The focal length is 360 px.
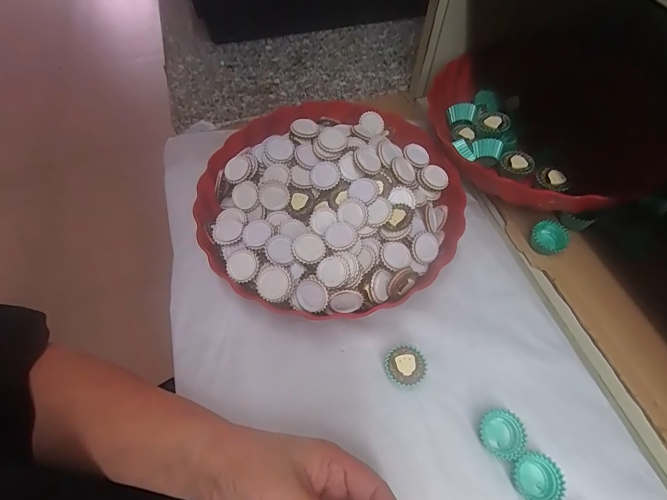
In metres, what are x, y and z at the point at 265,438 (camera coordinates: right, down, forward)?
(-0.045, 0.126, 0.243)

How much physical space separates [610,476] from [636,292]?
167 millimetres

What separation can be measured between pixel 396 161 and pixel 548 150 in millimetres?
171

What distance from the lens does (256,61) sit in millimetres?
508

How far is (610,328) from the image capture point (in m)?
0.312

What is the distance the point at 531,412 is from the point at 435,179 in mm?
216

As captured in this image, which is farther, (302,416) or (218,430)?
(302,416)

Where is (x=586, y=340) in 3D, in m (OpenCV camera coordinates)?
(0.216, 0.077, 0.308)

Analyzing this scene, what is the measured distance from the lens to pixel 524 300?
33.0 centimetres

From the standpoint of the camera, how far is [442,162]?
0.358 metres

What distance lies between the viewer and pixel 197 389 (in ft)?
0.976

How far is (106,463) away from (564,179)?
448 millimetres

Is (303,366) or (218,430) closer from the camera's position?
(218,430)

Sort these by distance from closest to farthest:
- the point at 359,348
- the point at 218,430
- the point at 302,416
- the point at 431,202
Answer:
the point at 218,430
the point at 302,416
the point at 359,348
the point at 431,202

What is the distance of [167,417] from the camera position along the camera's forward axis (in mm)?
265

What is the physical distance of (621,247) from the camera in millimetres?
345

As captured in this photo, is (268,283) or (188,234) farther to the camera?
(188,234)

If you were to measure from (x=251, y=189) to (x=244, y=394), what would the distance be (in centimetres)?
17.9

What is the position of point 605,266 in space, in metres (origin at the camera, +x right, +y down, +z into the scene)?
(0.258, 0.015, 0.342)

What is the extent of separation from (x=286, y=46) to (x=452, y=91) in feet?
0.850

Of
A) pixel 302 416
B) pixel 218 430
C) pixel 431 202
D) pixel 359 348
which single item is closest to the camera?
pixel 218 430

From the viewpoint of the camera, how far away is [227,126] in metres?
0.454

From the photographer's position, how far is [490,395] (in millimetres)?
289
